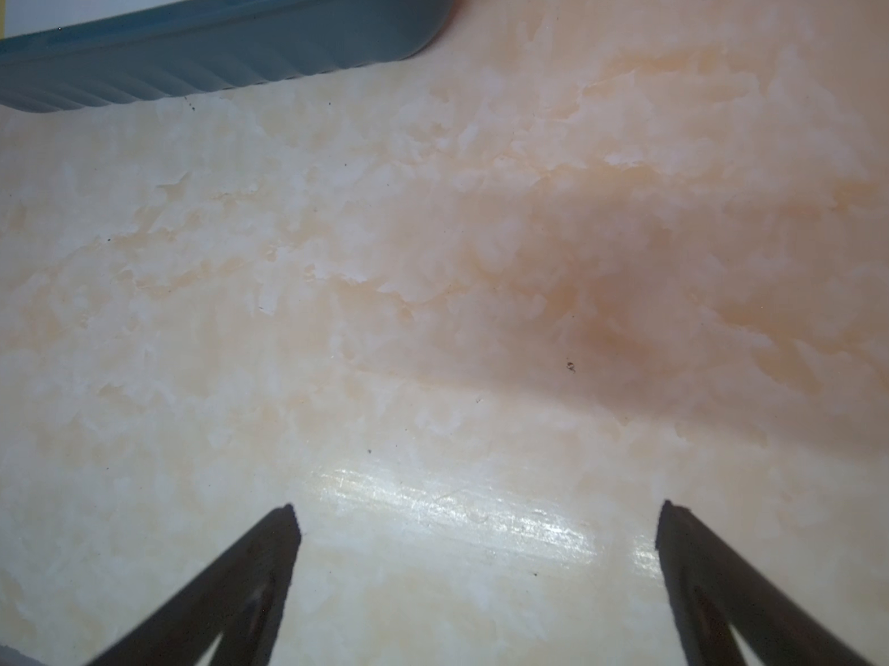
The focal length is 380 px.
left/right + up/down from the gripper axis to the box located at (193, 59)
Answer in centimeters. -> left: 14.6, up: 11.3
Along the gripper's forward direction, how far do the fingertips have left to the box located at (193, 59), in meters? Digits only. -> 0.169
